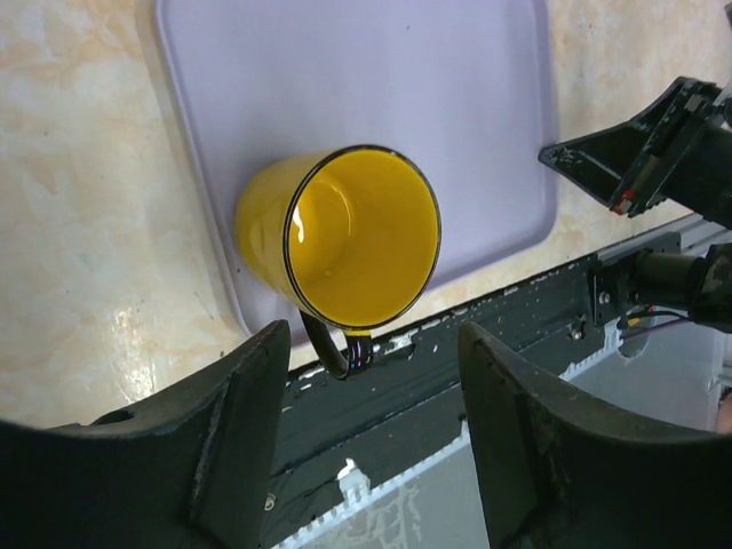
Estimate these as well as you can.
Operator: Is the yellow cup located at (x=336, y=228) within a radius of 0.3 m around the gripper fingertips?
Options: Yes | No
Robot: Yes
